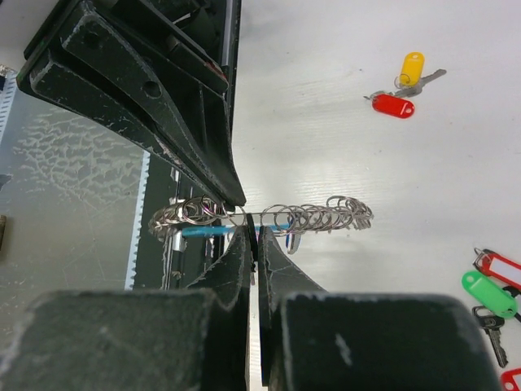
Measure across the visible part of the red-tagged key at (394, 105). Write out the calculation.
Real span ~ 5.0 cm
Opposite edges: (372, 99), (414, 112)
Apparent span = sqrt((414 - 372)**2 + (112 - 99)**2) = 44 px
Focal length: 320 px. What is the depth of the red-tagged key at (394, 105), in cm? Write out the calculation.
Distance from the camera = focal length * real span / apparent span = 320 * 5.0 / 44 = 36.4 cm
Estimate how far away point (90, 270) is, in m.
0.449
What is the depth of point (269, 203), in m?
0.397
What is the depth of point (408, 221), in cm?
34.0
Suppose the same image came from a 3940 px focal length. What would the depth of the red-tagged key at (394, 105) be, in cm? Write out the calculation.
Distance from the camera = focal length * real span / apparent span = 3940 * 5.0 / 44 = 447.7 cm
